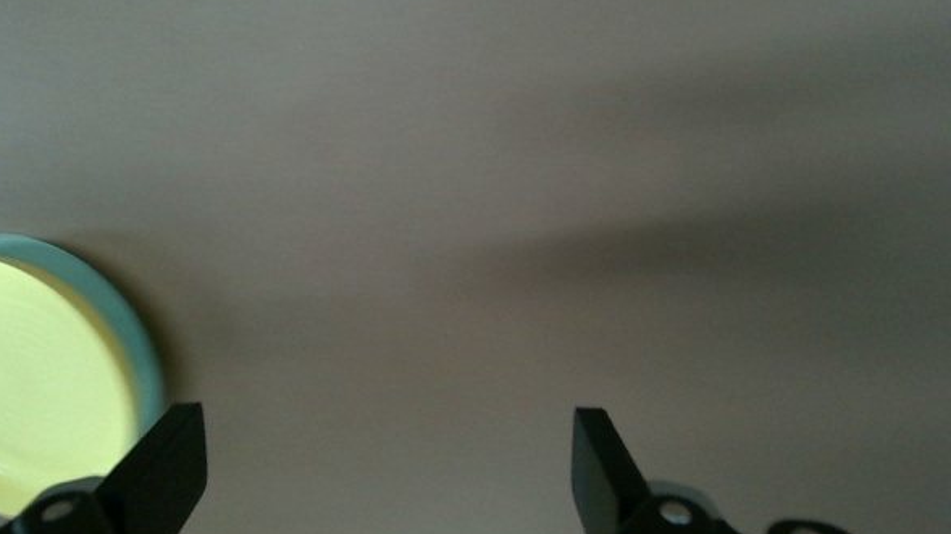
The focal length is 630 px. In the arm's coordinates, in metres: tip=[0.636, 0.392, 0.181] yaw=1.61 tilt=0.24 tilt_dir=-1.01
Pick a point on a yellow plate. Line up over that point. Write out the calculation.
Yellow plate: pixel (26, 397)
Spot straight below the gripper: (484, 228)
Error right in the image ≈ -0.291 m
Error up in the image ≈ -0.120 m
Image right, in the arm's axes = (cos(yaw), sin(yaw)) = (cos(1.61), sin(1.61)) = (-0.039, 0.999)
Image up, in the arm's axes = (-sin(yaw), cos(yaw)) = (-0.999, -0.039)
Move = error right * image right + error up * image up = -0.291 * (-0.039, 0.999) + (-0.120) * (-0.999, -0.039) = (0.131, -0.286) m
New position = tip + move = (0.636, 0.392) + (0.131, -0.286) = (0.767, 0.106) m
Length of the move = sqrt(0.131^2 + (-0.286)^2) = 0.315 m
Lined up before the move (within 0.02 m)? 0.315 >= 0.02, so no
